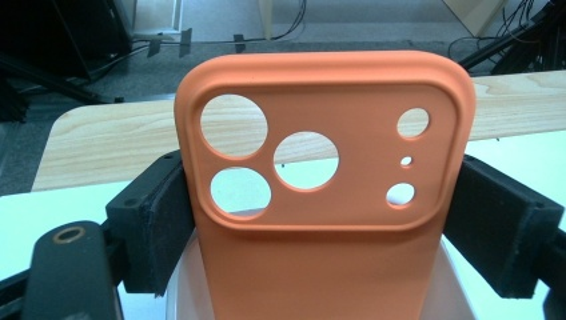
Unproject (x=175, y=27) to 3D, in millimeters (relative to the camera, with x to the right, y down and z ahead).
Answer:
(-550, -682, 1478)

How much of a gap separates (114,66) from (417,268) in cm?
148.6

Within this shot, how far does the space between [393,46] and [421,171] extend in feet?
5.351

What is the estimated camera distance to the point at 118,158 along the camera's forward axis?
24.9 cm

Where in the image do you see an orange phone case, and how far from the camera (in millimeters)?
(334, 255), 82 millimeters

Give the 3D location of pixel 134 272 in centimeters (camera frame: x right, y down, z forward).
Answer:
(-3.4, 2.6, 6.6)

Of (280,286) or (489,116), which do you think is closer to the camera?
(280,286)

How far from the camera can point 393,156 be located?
0.227 feet

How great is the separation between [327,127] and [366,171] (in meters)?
0.015

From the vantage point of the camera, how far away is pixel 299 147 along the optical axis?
26.9cm

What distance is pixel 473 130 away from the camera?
298mm

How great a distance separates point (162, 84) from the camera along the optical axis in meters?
1.227

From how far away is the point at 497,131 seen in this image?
0.299 metres

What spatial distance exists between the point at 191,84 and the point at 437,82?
0.054 metres

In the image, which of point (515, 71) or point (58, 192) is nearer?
point (58, 192)

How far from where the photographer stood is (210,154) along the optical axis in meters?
0.074

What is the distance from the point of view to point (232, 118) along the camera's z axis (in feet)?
0.930

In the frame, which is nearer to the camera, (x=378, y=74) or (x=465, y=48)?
(x=378, y=74)
